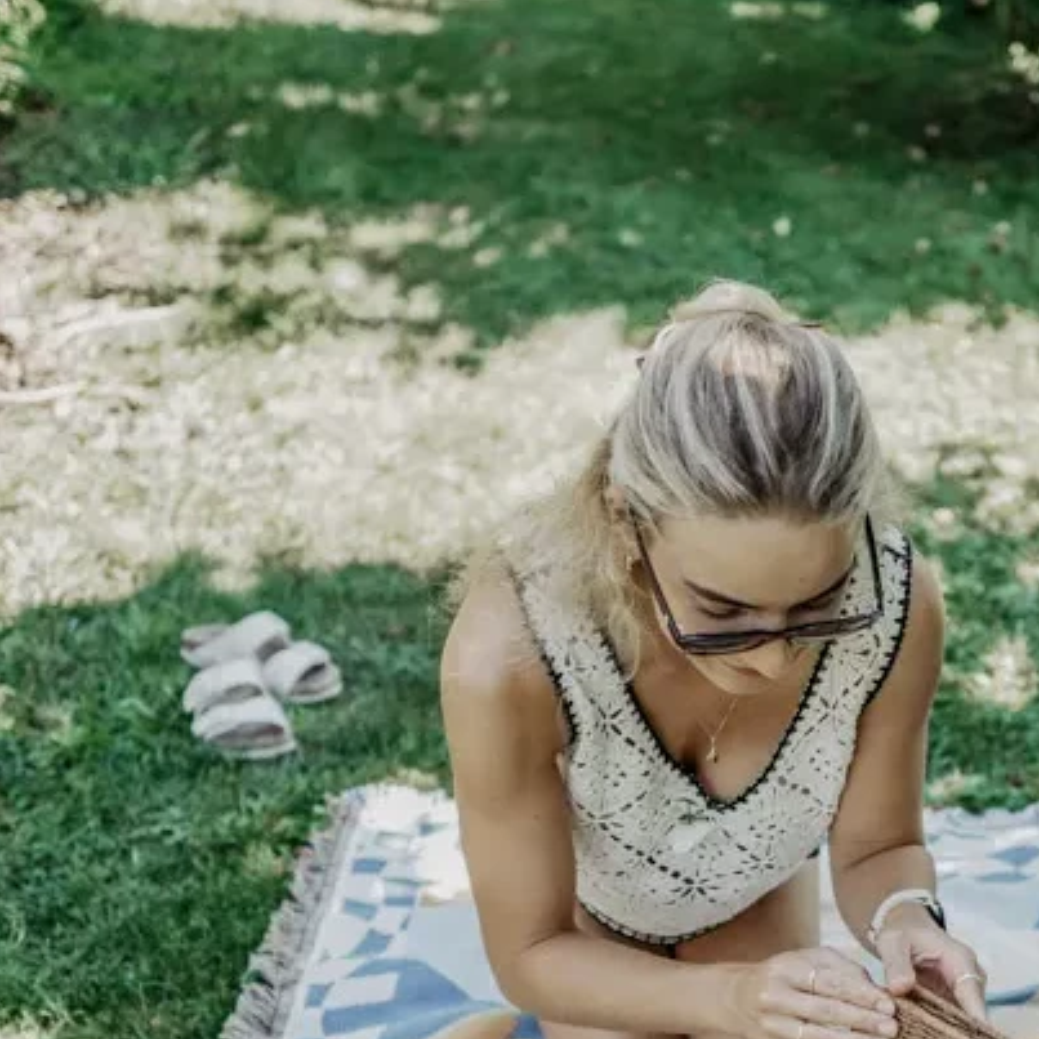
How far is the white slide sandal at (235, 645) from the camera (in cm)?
465.2
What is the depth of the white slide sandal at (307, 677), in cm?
460.7
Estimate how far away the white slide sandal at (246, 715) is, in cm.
438.7
